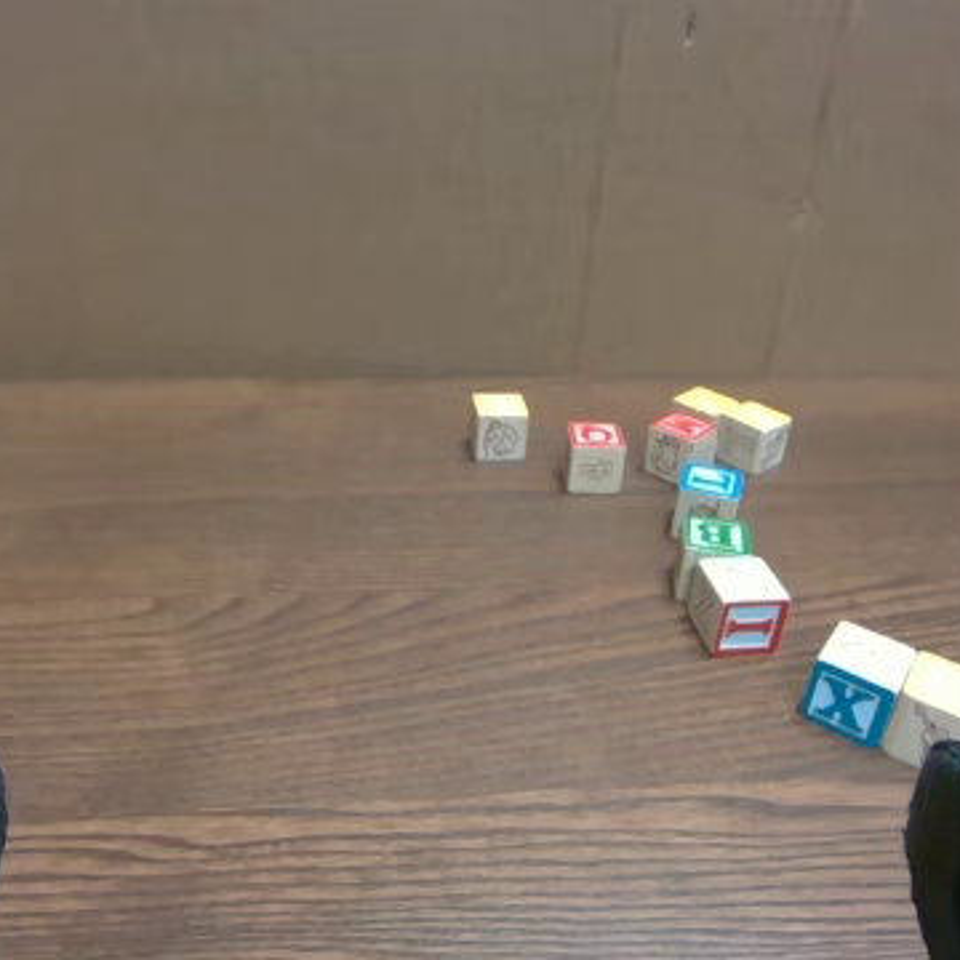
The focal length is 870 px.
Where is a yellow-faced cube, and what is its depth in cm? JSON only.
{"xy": [502, 412], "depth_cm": 49.3}
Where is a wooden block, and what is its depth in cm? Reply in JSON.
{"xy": [862, 665], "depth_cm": 32.1}
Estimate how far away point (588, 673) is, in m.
0.36
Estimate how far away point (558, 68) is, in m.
0.53
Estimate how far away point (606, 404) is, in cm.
59.2
